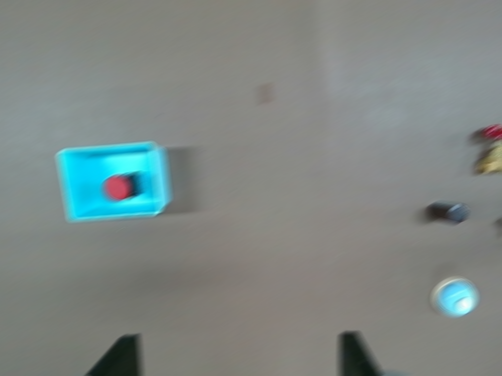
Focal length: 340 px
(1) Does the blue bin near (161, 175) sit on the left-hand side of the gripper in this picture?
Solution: Yes.
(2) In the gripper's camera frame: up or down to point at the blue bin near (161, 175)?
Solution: Up.
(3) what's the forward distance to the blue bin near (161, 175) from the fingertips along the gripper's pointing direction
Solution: About 379 mm.
